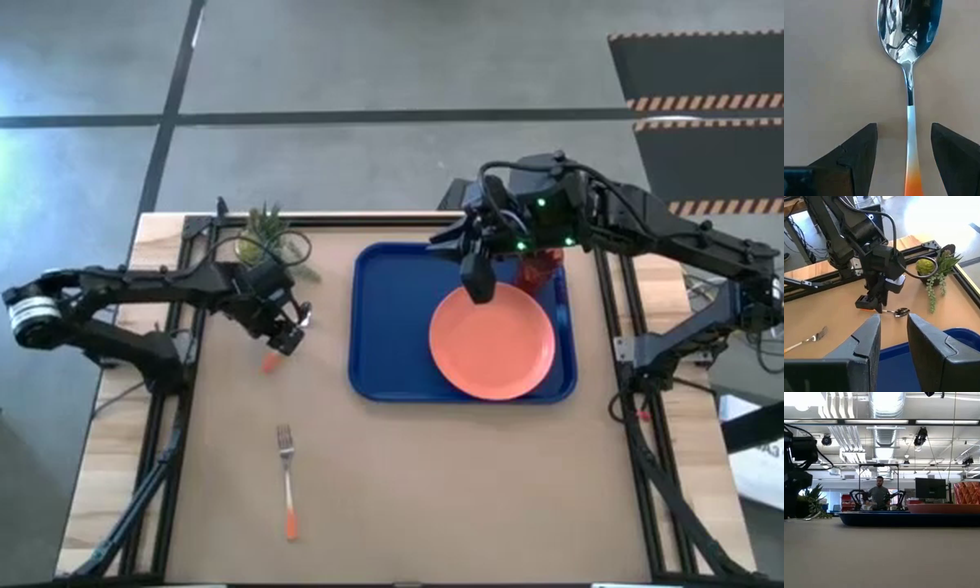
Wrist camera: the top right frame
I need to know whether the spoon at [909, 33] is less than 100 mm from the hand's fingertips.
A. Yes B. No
A.
